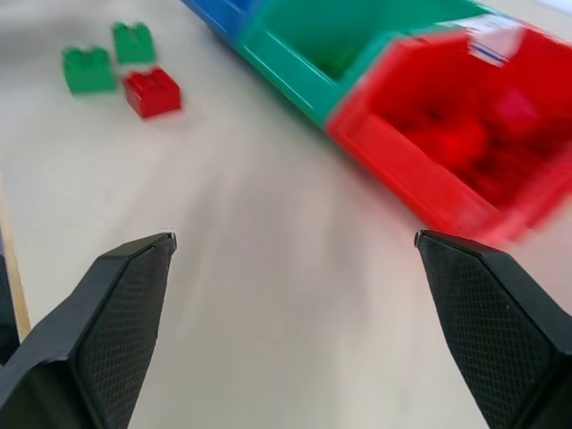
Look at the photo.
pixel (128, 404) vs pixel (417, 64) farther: Pixel (417, 64).
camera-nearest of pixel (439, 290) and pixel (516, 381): Pixel (516, 381).
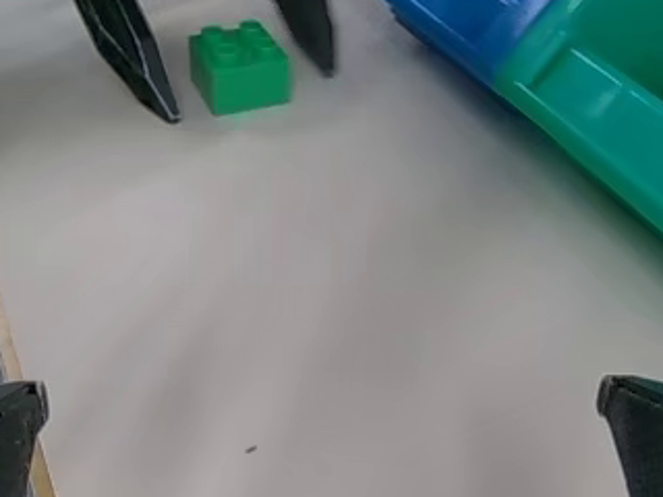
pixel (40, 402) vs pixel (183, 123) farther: Pixel (183, 123).
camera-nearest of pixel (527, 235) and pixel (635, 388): Pixel (635, 388).
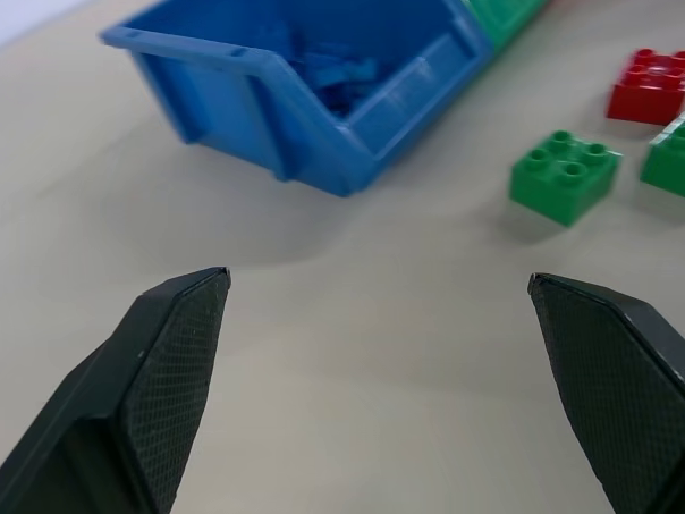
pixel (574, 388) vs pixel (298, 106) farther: Pixel (298, 106).
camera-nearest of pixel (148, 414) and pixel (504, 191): Pixel (148, 414).
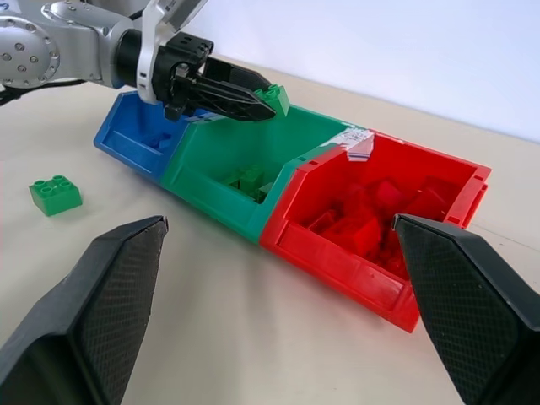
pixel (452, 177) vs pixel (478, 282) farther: Pixel (452, 177).
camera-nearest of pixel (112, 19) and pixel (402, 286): Pixel (402, 286).
